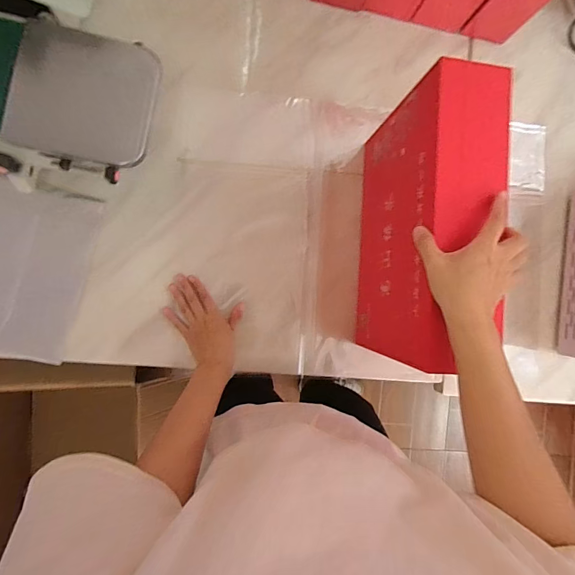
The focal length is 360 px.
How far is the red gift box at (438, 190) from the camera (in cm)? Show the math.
Opposite edges: (442, 56), (426, 373)
Physical size ≈ 44.7 cm
Apparent size = √((442 - 426)² + (373 - 56)²) = 317 px
Distance from the camera = focal length × physical size / apparent size = 360 × 44.7 / 317 = 50.8 cm
